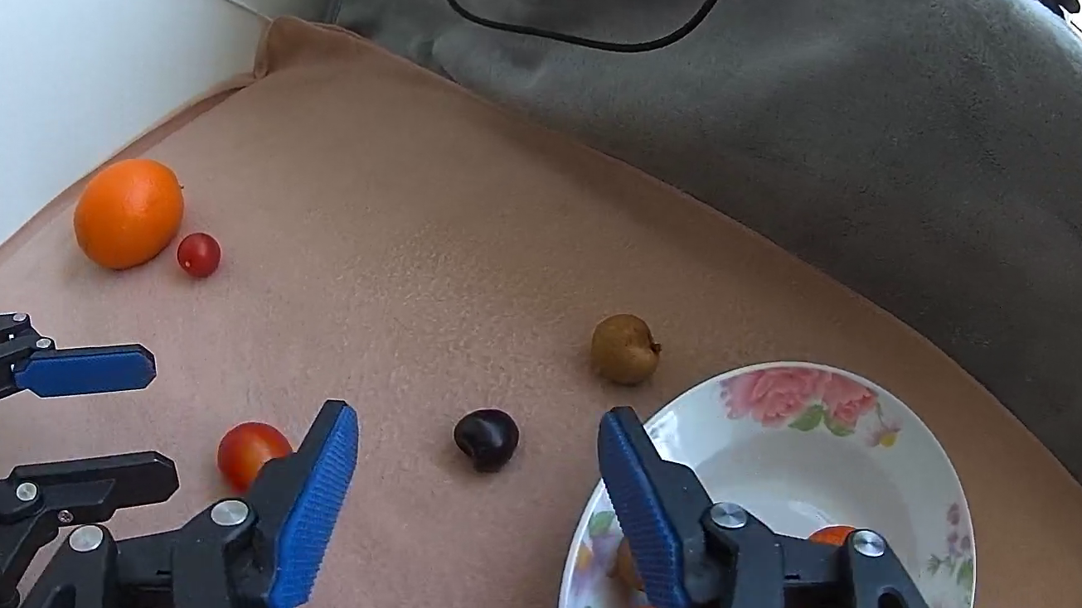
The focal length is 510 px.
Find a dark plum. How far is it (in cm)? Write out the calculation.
Location: (486, 438)
Opposite edges: (469, 412), (508, 462)
Apparent size = √((508 − 469)² + (462 − 412)²) = 63 px
Physical size ≈ 2.4 cm
Distance = focal length × physical size ÷ apparent size = 510 × 2.4 ÷ 63 = 19.4 cm
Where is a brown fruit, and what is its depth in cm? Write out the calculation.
Location: (624, 348)
Opposite edges: (616, 384), (633, 314)
Apparent size = √((633 − 616)² + (384 − 314)²) = 72 px
Physical size ≈ 2.9 cm
Distance = focal length × physical size ÷ apparent size = 510 × 2.9 ÷ 72 = 20.5 cm
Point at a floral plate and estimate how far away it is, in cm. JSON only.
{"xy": [884, 449], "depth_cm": 15.2}
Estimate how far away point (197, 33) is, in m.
0.338
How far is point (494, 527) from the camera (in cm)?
17.5
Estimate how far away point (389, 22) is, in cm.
36.8
